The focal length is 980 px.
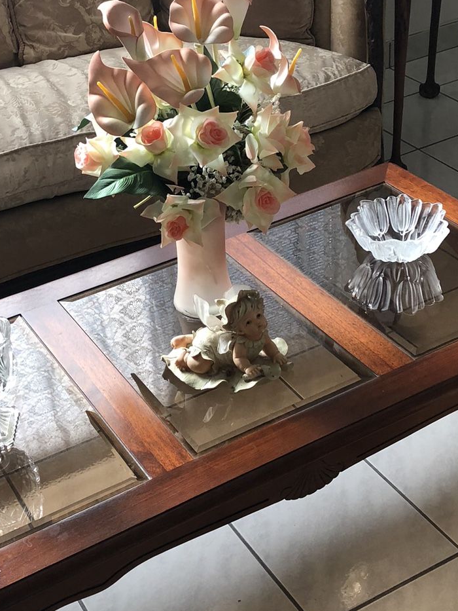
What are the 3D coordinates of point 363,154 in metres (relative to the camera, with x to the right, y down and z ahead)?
(0.33, -0.38, 2.47)

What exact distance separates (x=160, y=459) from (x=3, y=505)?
22cm

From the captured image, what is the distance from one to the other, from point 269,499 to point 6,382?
0.43 metres

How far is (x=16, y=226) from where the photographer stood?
2113mm

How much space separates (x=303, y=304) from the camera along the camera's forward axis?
5.38ft

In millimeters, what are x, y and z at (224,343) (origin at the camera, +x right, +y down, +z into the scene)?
(-7, 56, 1439)

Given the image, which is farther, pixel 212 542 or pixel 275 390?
pixel 212 542

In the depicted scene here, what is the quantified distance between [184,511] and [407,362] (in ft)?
1.43

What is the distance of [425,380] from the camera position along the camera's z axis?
146cm

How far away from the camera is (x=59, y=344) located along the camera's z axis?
157 centimetres

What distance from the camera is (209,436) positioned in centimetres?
139

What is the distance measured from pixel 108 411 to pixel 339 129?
1.22 m

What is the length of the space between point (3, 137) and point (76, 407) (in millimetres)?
871

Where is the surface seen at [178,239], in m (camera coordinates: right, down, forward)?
(-0.08, -0.10, 1.48)

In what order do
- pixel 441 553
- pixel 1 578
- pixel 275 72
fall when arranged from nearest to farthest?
pixel 1 578 < pixel 275 72 < pixel 441 553

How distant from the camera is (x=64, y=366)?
1.52 meters

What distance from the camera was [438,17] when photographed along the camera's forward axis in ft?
10.7

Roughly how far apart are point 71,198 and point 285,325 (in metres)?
0.77

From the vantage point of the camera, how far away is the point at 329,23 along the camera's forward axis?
2552 millimetres

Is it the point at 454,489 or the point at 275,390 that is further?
the point at 454,489

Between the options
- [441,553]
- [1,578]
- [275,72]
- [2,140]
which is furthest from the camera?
[2,140]

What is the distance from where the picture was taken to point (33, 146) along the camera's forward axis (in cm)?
210

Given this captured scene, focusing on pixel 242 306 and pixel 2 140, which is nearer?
pixel 242 306
